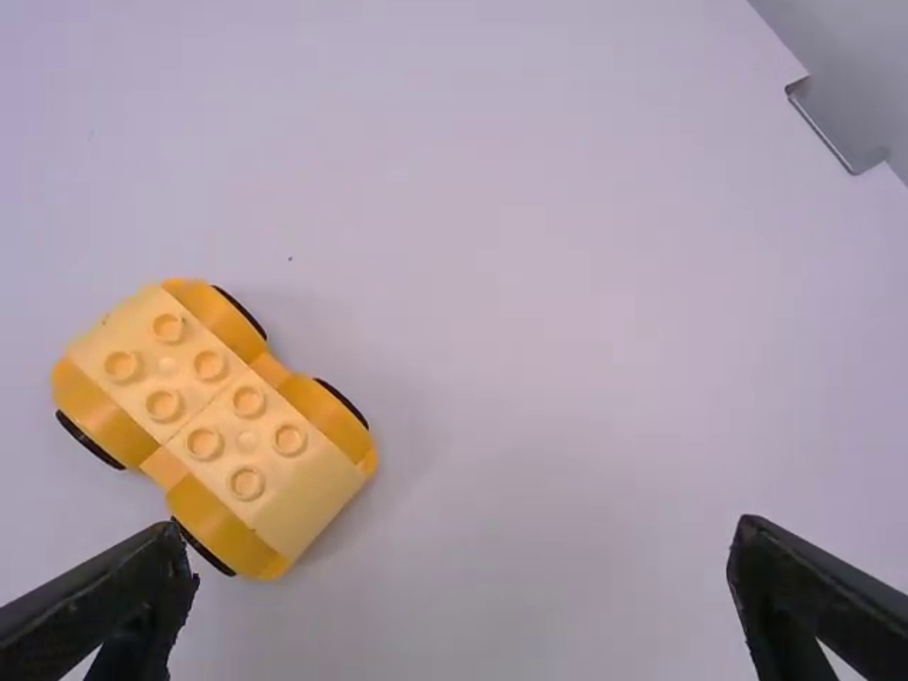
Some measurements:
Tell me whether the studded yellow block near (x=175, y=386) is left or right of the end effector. left
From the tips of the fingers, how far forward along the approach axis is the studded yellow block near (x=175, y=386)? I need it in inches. 2.5 inches
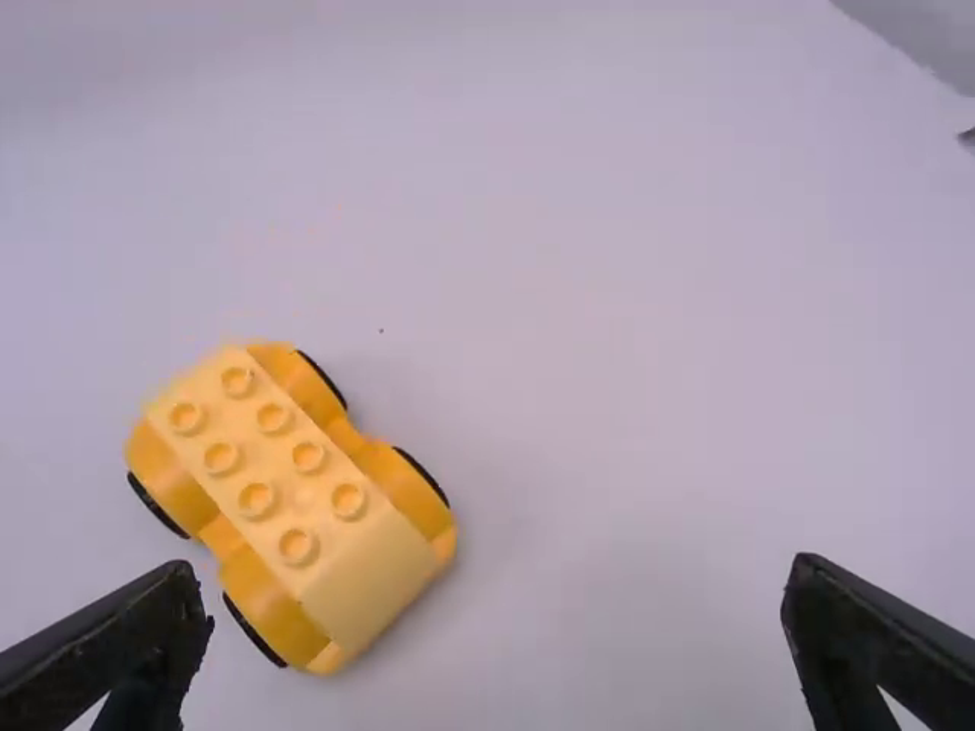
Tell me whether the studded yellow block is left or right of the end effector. left
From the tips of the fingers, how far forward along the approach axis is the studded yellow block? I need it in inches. 1.8 inches
